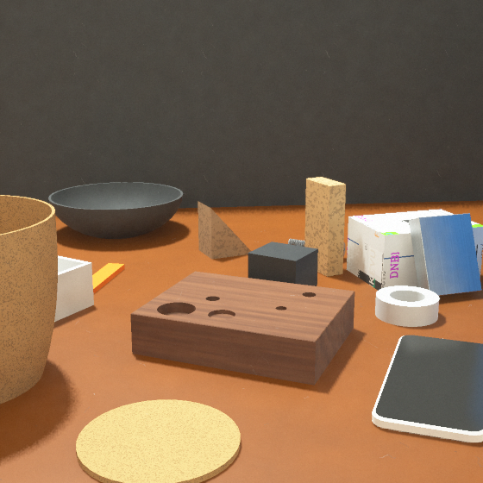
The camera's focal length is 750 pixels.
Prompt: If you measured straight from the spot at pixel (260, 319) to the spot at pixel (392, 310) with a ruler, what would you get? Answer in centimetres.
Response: 14.4 centimetres

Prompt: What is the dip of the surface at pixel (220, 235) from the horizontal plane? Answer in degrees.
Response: 90 deg

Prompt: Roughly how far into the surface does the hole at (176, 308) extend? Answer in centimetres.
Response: 0.9 centimetres

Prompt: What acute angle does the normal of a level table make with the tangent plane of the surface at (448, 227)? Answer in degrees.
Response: 23 deg

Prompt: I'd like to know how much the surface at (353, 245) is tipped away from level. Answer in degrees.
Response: 90 deg

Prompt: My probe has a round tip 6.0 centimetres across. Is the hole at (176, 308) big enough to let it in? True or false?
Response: false

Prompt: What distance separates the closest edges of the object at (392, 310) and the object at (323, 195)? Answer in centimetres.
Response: 10.0 centimetres

